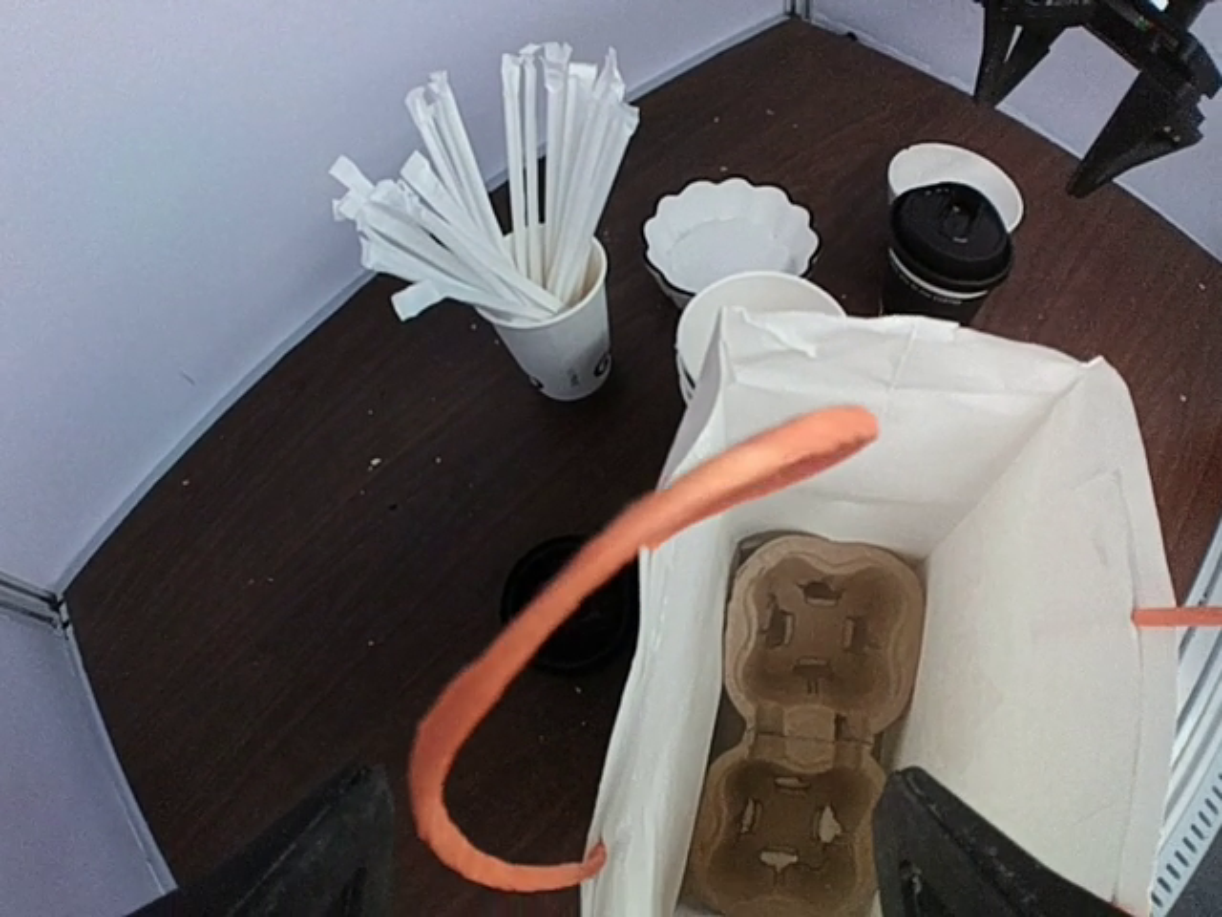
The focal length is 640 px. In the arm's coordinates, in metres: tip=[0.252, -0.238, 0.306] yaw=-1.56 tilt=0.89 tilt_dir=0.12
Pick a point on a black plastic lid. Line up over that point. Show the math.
Black plastic lid: pixel (948, 234)
Where the gripper would land: (696, 785)
Gap right in the image ≈ 0.176 m
Gap up in the image ≈ 0.299 m
Image right, in the arm's axes = (cos(yaw), sin(yaw)) = (cos(-1.56), sin(-1.56)) = (0.011, -1.000)
Image up, in the arm's axes = (-sin(yaw), cos(yaw)) = (1.000, 0.011)
Move = gap right × image right + gap up × image up = 0.176 × (0.011, -1.000) + 0.299 × (1.000, 0.011) = (0.301, -0.173) m
Goal = tip + move = (0.252, -0.238) + (0.301, -0.173) = (0.553, -0.411) m
Length of the move = √(0.301² + (-0.173)²) = 0.347 m
Lined up before moving (within 0.02 m)? 0.347 ≥ 0.02, so no
